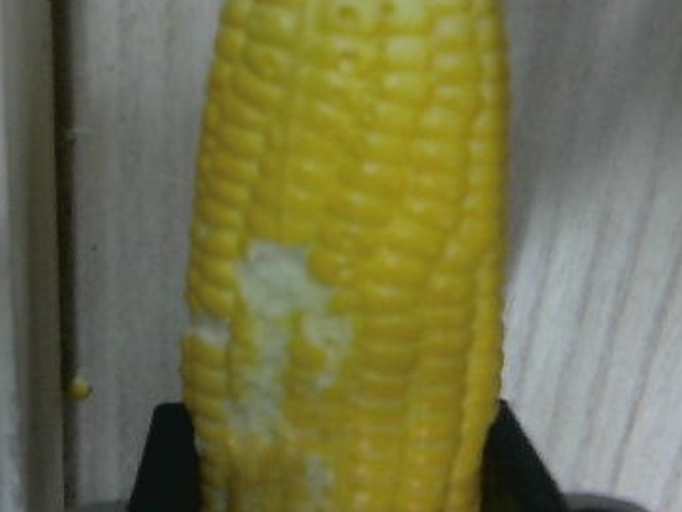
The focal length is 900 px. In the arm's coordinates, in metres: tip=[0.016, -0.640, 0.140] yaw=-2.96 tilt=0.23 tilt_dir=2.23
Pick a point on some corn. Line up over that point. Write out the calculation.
Corn: at (345, 266)
Where the gripper would land: (328, 452)
Error right in the picture ≈ -0.003 m
Error up in the picture ≈ 0.051 m
Picture right, in the arm's axes = (cos(yaw), sin(yaw)) = (cos(-2.96), sin(-2.96)) = (-0.984, -0.181)
Picture up, in the arm's axes = (-sin(yaw), cos(yaw)) = (0.181, -0.984)
Move = error right × picture right + error up × picture up = -0.003 × (-0.984, -0.181) + 0.051 × (0.181, -0.984) = (0.012, -0.050) m
Goal = tip + move = (0.016, -0.640) + (0.012, -0.050) = (0.028, -0.690) m
Distance to move = √(0.012² + (-0.050)²) = 0.051 m
Already lined up (within 0.02 m)? 0.051 ≥ 0.02, so no
